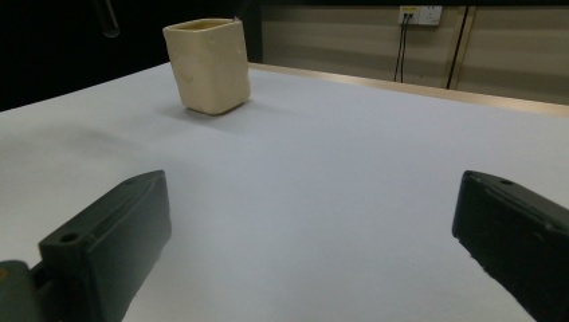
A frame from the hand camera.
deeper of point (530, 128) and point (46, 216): point (530, 128)
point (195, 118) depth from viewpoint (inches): 15.4
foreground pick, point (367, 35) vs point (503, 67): point (503, 67)
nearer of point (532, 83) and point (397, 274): point (397, 274)
